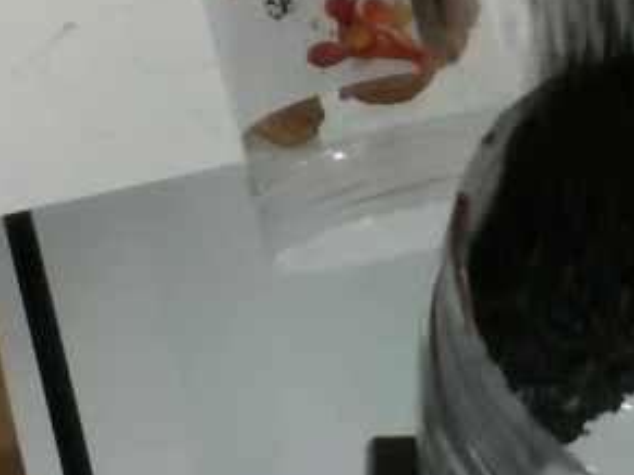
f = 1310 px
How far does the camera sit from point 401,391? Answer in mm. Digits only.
1011
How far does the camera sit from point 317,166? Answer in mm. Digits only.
282
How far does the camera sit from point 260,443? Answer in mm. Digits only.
1025
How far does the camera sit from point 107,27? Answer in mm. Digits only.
481
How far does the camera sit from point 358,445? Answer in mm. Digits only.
1012
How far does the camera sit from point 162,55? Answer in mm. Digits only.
526
